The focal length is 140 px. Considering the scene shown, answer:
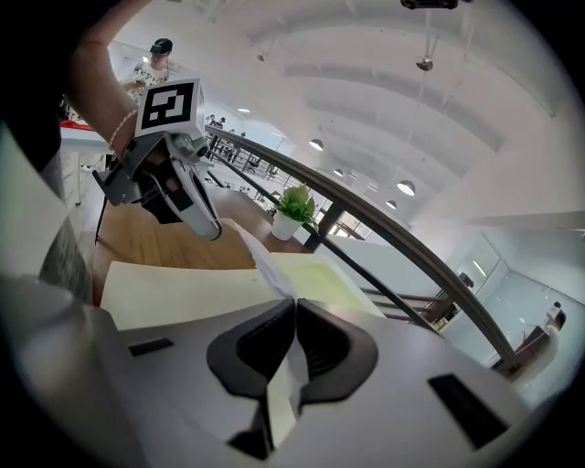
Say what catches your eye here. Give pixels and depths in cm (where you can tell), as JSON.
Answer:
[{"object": "paper", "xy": [260, 257]}, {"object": "folder", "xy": [175, 293], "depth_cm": 16.1}]

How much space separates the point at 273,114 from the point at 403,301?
569.0cm

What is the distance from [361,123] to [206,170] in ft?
14.47

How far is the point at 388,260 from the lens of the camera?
1769mm

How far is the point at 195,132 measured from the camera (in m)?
0.13

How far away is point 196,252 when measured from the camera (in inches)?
9.90

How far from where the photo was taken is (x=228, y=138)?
93.0 centimetres

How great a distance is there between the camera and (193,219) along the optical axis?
0.14 metres

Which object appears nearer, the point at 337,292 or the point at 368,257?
the point at 337,292

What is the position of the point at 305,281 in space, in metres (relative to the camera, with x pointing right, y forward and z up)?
(0.027, 0.352, -0.131)

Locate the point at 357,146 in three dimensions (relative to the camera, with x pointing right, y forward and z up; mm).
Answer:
(2209, 4200, 3037)

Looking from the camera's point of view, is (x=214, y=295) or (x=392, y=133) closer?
(x=214, y=295)

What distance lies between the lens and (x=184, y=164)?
13.6 cm

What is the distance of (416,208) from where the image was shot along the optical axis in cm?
408.6

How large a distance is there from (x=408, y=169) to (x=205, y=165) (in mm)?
5093

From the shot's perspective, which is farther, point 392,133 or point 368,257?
point 392,133

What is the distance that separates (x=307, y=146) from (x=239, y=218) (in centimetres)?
562.2

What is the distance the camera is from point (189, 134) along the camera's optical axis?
12.3 centimetres
